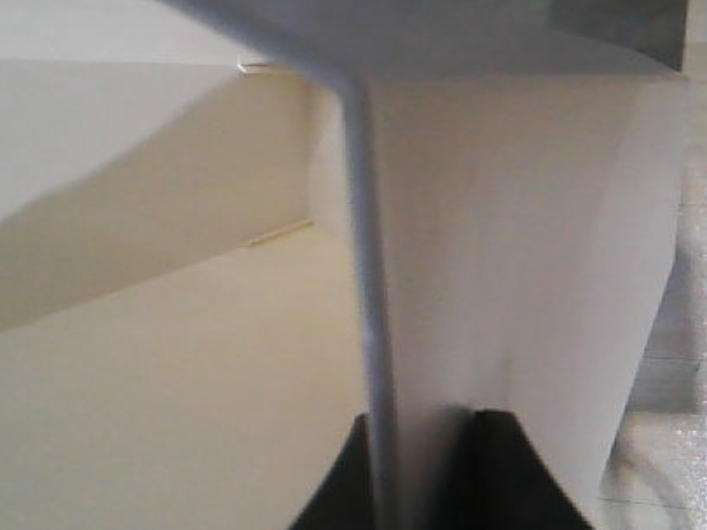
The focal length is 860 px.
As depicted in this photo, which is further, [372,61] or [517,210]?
[517,210]

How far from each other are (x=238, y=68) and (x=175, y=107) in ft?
0.252

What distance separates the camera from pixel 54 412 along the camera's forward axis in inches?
14.24

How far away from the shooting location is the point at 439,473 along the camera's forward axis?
10.7 centimetres

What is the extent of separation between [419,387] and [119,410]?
28.8 centimetres

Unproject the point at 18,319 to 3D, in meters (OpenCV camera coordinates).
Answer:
(-0.157, 0.026, 0.427)

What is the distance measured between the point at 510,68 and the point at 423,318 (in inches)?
2.06

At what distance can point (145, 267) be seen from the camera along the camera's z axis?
1.587ft

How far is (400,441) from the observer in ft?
0.313

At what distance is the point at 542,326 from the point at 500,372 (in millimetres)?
27

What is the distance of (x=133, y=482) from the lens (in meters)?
0.316

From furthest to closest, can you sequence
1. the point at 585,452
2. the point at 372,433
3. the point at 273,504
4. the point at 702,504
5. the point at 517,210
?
1. the point at 702,504
2. the point at 273,504
3. the point at 585,452
4. the point at 517,210
5. the point at 372,433

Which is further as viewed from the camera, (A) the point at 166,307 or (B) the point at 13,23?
(A) the point at 166,307

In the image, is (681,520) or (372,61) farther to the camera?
(681,520)

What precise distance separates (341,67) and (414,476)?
0.047 meters

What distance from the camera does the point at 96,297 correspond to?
46.1 centimetres

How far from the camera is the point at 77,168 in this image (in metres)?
0.429

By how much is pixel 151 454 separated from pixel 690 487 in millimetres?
518

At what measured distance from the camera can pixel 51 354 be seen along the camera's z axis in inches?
16.07

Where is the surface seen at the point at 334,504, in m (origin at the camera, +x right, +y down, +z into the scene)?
(-0.002, 0.025, 0.091)

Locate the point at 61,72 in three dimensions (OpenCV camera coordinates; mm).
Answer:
(-130, -87, 406)

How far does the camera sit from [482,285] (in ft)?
0.399

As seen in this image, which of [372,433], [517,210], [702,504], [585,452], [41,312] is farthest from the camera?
[702,504]
